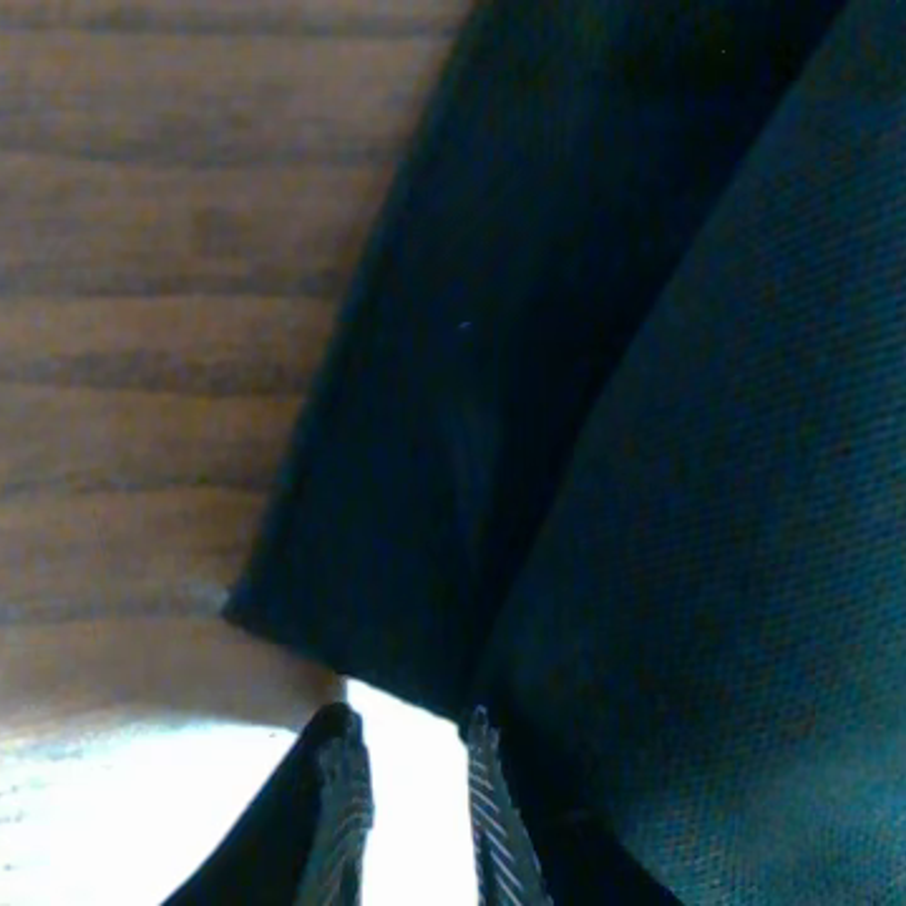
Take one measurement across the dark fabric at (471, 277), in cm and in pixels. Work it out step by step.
Actual size ≈ 3.1 cm
Edges: (377, 227), (617, 354)
Size in pixels = √((617 − 377)² + (354 − 227)²) = 272 px
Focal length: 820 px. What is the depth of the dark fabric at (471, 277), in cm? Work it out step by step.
Distance = focal length × actual size ÷ size in pixels = 820 × 3.1 ÷ 272 = 9.3 cm
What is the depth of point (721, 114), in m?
0.090
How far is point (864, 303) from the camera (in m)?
0.078
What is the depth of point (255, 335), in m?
0.087
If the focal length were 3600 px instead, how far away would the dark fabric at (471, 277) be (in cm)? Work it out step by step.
Distance = focal length × actual size ÷ size in pixels = 3600 × 3.1 ÷ 272 = 41.0 cm
